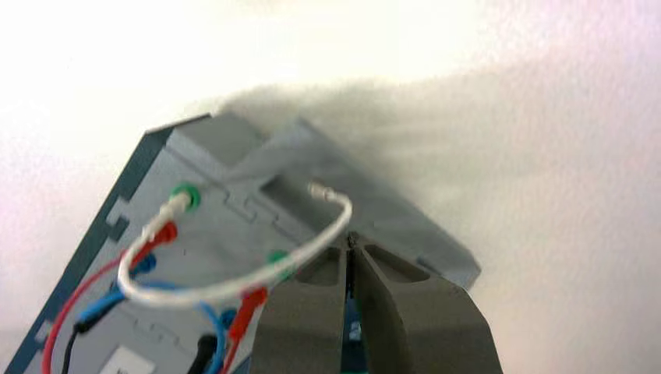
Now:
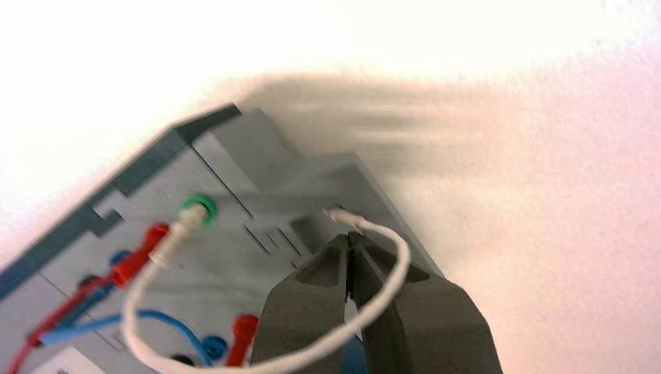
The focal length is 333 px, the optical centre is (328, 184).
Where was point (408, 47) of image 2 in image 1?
out of view
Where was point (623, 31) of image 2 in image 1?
out of view
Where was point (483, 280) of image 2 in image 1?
[376, 64]
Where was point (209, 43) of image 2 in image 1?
out of view
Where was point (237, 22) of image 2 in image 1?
out of view
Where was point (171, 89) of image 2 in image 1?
out of view
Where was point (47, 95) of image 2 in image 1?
out of view
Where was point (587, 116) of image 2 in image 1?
out of view
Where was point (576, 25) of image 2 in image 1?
out of view
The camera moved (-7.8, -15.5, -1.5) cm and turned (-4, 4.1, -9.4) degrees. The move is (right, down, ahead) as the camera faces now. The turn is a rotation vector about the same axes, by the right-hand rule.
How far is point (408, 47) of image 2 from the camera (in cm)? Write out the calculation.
Match in image 1: out of view, so can't triangulate
Depth ≈ 17.7 cm
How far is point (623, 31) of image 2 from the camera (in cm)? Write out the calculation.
Match in image 1: out of view, so can't triangulate
Depth ≈ 16.9 cm
